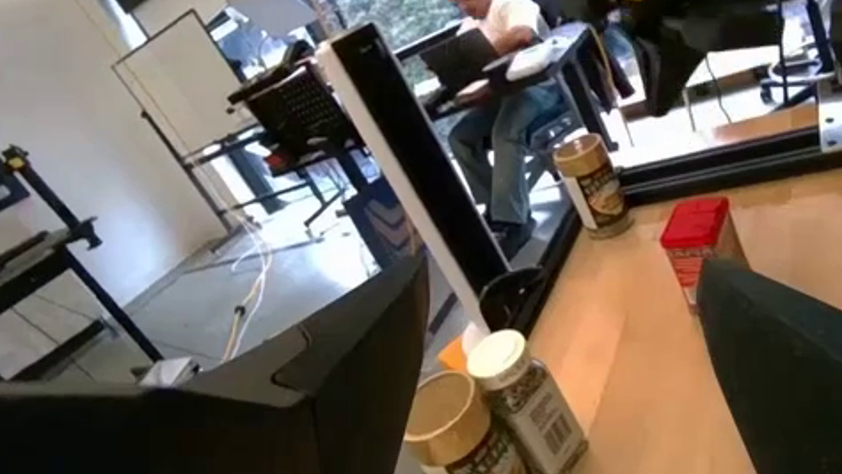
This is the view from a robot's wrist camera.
Prompt: What's the z-distance of the white-lidded jar at [512, 375] from the camera (m)? Leave out the unit.
Response: 0.381

Prompt: The white-lidded jar at [512, 375] — how long is it (m)? Leave out the unit.
Response: 0.114

Prompt: Longest side of the tan-brown-lidded jar at [583, 162] — how long (m)? Leave out the unit.
Response: 0.118

Prompt: What's the minimum gripper opening that fits around the red lid (m)? Leave out the unit.
Response: 0.044

Prompt: In this picture, how far from the camera is the tan-brown-lidded jar at [583, 162] (m)? Leave out the unit.
Response: 0.637

Prompt: Is the white-lidded jar at [512, 375] more than 0.02 m in width? Write 1 for yes and 0 for no.
Response: 1

Prompt: How much is the width of the tan-brown-lidded jar at [583, 162] (m)? Leave out the unit.
Response: 0.056

